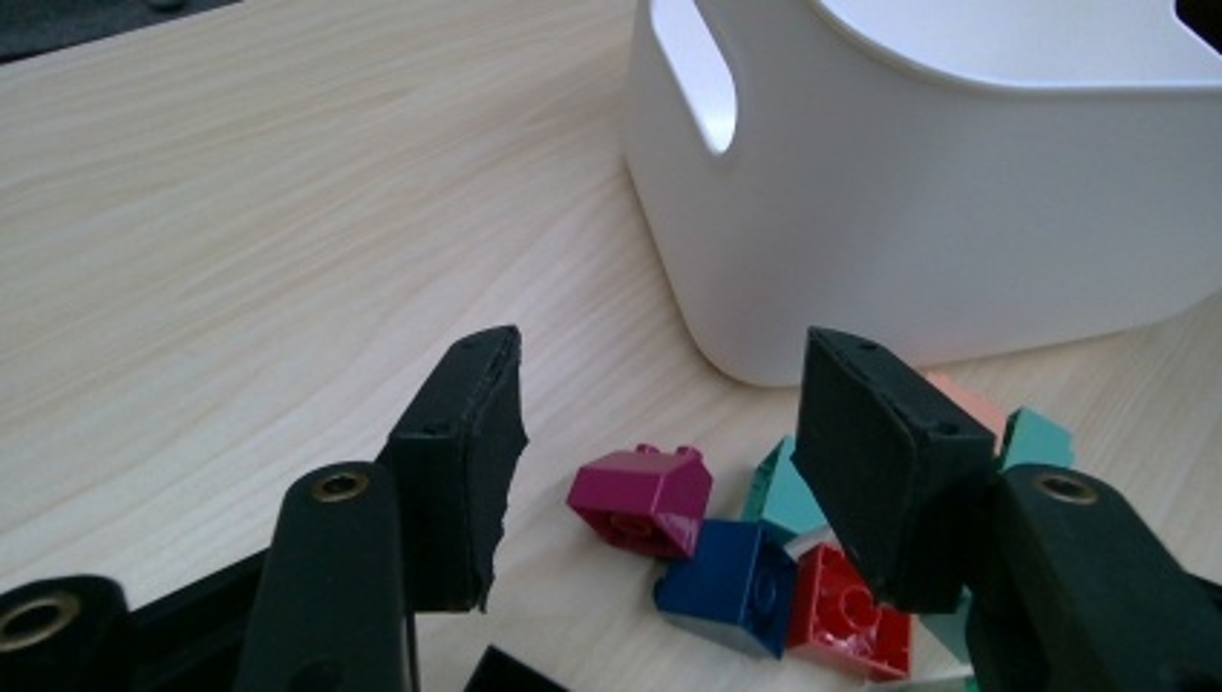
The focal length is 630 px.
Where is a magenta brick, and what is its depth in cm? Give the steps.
Position in the image: (644, 500)
Opposite edges: (568, 496), (704, 505)
Size in the image = √((704 − 568)² + (505 − 496)²) = 136 px
Actual size ≈ 4.3 cm
Depth = focal length × actual size / size in the image = 630 × 4.3 / 136 = 19.9 cm
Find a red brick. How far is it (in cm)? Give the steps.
Position in the image: (843, 612)
Opposite edges: (793, 603), (913, 620)
Size in the image = √((913 − 793)² + (620 − 603)²) = 121 px
Actual size ≈ 3.5 cm
Depth = focal length × actual size / size in the image = 630 × 3.5 / 121 = 18.2 cm
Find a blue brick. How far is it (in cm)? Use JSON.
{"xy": [730, 586], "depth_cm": 18.6}
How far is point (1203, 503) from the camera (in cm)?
25.3
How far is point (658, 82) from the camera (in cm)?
24.8
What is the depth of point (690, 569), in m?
0.20
